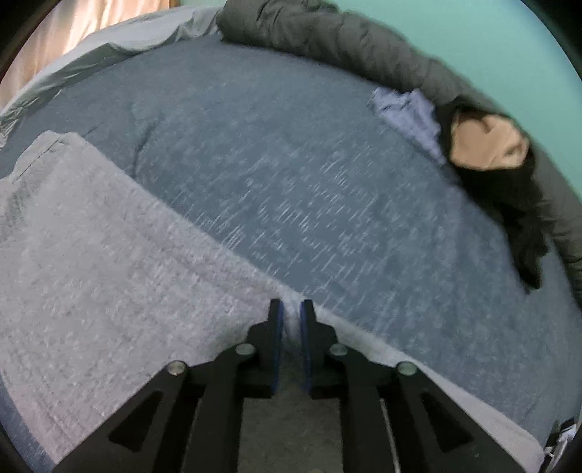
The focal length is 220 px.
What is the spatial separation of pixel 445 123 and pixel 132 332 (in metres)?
0.49

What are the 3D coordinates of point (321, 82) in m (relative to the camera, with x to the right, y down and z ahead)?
(0.062, -0.339, 0.354)

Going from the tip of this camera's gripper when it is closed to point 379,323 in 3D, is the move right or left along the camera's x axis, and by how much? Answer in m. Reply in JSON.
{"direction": "right", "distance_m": 0.063}

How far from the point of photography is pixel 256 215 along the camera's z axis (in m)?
0.17

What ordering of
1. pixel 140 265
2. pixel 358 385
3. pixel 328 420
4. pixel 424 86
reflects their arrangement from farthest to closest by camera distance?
pixel 424 86, pixel 140 265, pixel 328 420, pixel 358 385

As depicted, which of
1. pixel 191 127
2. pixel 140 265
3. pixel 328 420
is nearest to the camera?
pixel 328 420

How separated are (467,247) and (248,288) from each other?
24.5 centimetres

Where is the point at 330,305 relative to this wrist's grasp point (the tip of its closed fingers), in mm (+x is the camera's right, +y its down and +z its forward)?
(26, 1, 19)

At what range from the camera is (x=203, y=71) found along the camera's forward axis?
13.59 inches

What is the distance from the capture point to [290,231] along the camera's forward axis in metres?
0.17

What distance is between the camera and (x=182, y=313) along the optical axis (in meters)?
0.11

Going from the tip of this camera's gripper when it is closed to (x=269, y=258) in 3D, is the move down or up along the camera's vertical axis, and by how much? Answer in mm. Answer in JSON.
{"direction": "up", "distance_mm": 31}

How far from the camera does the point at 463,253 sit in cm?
19.7

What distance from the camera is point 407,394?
0.178 ft

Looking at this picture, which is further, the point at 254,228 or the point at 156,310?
the point at 254,228

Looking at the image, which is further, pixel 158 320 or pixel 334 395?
pixel 158 320

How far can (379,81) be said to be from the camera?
0.38 m

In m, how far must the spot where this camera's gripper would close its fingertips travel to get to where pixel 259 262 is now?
0.04

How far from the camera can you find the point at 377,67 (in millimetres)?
352

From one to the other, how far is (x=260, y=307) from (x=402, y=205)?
0.18 metres

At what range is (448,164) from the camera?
0.866 feet

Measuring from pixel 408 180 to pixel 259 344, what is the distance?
0.808 ft

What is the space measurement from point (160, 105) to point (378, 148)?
338mm

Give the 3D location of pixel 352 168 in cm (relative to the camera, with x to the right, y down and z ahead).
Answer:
(6.6, -8.8, 22.2)

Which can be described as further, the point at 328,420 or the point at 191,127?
the point at 191,127

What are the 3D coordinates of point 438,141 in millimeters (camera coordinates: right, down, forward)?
(249, -184, 284)

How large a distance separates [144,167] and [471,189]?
439 millimetres
